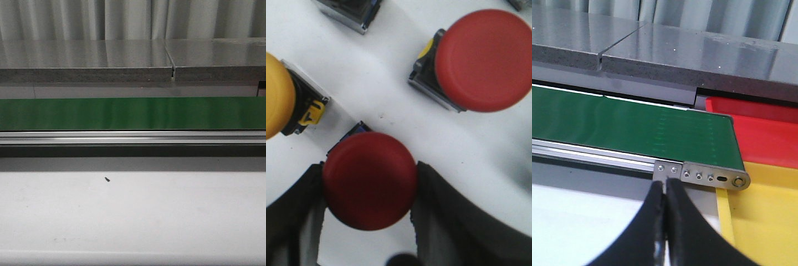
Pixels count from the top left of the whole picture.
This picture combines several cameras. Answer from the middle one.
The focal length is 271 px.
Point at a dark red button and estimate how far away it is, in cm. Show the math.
Pixel: (369, 180)
Opposite edges: (347, 225), (390, 136)
Span in pixels = √((390 - 347)² + (225 - 136)²) = 99 px
Actual span ≈ 3.9 cm
Depth = focal length · actual span / span in pixels = 271 · 3.9 / 99 = 10.7 cm
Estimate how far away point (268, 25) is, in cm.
17.5
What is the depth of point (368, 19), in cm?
15.5
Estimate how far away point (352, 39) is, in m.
0.174
